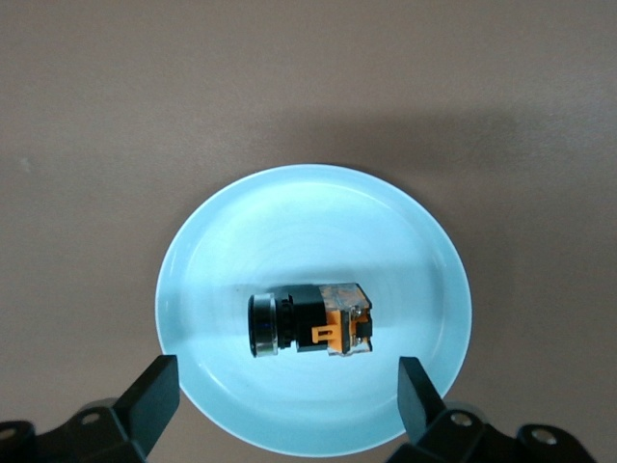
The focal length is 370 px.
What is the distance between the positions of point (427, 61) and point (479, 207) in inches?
3.42

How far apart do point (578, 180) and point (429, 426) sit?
0.579 feet

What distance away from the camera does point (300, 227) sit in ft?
0.71

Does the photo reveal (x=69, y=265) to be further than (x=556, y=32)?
Yes

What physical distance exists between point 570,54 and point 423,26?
0.08 m

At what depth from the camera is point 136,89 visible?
0.21 m

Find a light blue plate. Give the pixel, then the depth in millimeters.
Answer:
(386,223), 210 millimeters

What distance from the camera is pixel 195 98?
210 millimetres

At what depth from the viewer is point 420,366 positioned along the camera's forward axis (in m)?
0.14

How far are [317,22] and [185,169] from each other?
110mm

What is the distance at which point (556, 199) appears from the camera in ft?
0.70

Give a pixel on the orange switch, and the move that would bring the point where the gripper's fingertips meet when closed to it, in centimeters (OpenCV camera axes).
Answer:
(308,324), offset (0.9, -1.5, 3.3)

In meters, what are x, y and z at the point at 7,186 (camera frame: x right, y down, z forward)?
(-0.187, -0.030, 0.228)

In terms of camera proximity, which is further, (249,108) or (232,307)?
(232,307)

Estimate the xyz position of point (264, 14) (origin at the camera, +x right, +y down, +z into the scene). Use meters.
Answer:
(-0.025, -0.118, 0.199)

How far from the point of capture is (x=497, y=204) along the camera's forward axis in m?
0.22

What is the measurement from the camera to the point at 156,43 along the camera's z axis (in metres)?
0.20

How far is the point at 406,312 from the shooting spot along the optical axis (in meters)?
0.23
